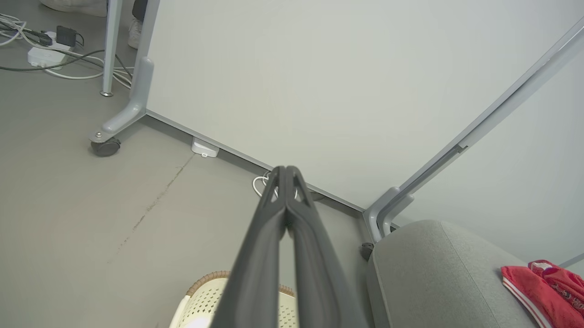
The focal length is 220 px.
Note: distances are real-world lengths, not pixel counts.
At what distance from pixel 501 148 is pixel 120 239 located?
3.814 feet

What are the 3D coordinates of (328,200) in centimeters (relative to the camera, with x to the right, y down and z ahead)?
(16.3, 19.2, 100.1)

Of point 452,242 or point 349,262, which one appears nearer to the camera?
point 452,242

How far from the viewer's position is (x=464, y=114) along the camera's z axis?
69.0 centimetres

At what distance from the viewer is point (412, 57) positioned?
1.981 ft

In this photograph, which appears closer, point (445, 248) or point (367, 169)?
point (445, 248)

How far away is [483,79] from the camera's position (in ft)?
2.059

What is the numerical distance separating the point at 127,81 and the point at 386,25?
985 mm

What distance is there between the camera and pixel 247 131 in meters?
0.753

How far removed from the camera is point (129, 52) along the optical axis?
1.106m

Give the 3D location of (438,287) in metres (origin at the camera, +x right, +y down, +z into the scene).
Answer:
(0.321, 0.288, 0.477)

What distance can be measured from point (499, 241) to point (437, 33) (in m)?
1.058

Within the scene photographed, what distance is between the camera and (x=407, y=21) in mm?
556

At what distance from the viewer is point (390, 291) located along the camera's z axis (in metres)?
0.570

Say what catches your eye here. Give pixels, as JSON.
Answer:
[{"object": "clothing", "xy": [548, 287]}, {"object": "power strip", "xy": [45, 54]}]

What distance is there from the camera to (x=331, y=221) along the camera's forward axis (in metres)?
0.903

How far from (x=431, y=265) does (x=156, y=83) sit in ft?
2.966

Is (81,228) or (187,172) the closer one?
(81,228)
